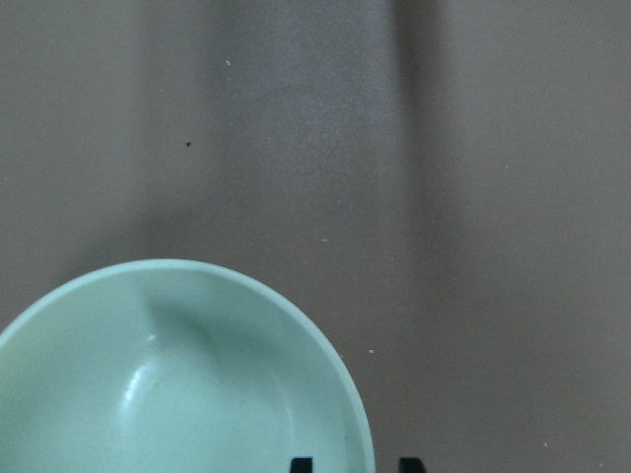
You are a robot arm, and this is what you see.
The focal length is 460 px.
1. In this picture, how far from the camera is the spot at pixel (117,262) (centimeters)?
Along the camera's viewing axis, the spot at pixel (117,262) is 20.5 centimeters out.
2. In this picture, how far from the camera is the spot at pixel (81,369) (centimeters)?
Along the camera's viewing axis, the spot at pixel (81,369) is 17.5 centimeters out.
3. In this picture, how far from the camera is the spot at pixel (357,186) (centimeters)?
Along the camera's viewing axis, the spot at pixel (357,186) is 20.9 centimeters out.
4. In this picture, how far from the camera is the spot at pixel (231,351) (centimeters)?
Along the camera's viewing axis, the spot at pixel (231,351) is 19.3 centimeters out.
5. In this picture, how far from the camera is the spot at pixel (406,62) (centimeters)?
Along the camera's viewing axis, the spot at pixel (406,62) is 21.7 centimeters out.
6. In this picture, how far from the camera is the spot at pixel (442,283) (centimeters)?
Along the camera's viewing axis, the spot at pixel (442,283) is 20.2 centimeters out.
